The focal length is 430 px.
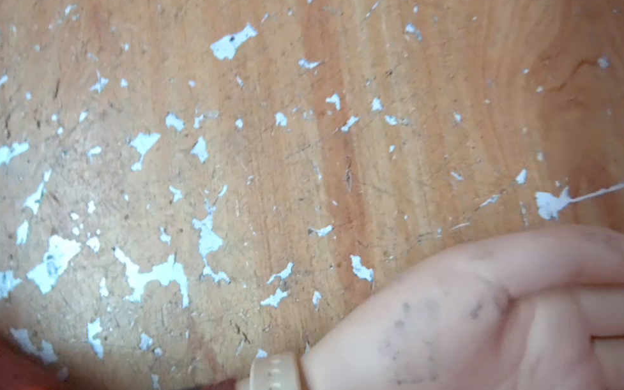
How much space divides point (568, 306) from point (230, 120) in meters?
0.134

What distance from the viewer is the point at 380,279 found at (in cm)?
16.7

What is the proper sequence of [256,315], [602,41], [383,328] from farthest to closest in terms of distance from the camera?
[602,41], [256,315], [383,328]

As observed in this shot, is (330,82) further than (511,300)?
Yes

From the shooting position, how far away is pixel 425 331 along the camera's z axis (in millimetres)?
121

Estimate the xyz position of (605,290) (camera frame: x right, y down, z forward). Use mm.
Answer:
(90, 28, 138)

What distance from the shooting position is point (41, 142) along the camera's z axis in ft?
0.572

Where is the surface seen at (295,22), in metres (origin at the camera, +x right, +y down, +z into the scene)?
(-0.008, -0.067, 0.186)

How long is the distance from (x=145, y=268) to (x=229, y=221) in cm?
3.8

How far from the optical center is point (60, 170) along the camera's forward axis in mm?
172

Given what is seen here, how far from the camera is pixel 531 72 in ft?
0.600

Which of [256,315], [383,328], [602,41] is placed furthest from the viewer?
[602,41]

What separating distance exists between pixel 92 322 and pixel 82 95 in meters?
0.088

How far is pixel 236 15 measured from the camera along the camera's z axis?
186mm

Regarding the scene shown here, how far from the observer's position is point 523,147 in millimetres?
177

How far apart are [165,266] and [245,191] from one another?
42 millimetres

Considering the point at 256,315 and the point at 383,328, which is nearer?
the point at 383,328

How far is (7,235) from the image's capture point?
0.548 feet

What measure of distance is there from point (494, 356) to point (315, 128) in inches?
3.95

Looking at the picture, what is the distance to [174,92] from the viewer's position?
7.05 inches

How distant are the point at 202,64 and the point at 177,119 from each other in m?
0.025

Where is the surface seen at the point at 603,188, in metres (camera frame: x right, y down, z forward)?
(0.112, -0.002, 0.175)
